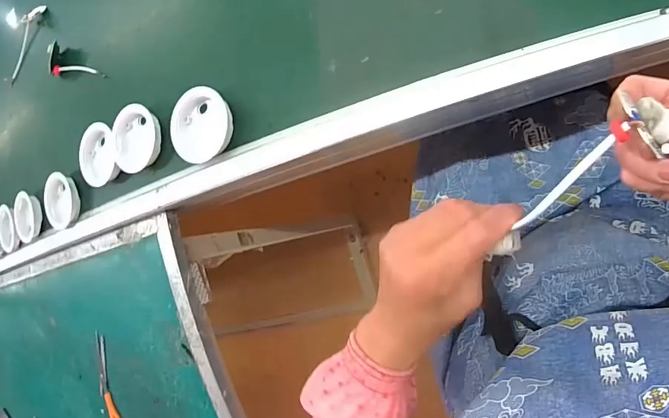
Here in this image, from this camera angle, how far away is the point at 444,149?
587 mm

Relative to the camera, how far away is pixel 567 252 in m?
0.41

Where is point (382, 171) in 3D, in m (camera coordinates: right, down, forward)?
(0.119, -0.092, 1.122)

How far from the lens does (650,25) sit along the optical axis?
0.945 ft

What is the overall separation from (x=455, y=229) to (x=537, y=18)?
0.21 meters

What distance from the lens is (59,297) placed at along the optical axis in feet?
1.98

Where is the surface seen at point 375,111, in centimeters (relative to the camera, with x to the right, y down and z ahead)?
(3.4, -8.2, 38.1)

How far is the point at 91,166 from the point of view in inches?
20.11

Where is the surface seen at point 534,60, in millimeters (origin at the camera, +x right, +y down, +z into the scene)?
(158, -118, 328)

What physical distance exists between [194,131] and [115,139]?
0.382 feet

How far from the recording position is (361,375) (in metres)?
0.33

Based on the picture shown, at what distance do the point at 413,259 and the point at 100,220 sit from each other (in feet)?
1.42

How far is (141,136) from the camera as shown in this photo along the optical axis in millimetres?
479

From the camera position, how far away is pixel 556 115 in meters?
0.59

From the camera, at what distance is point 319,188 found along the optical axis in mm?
1244
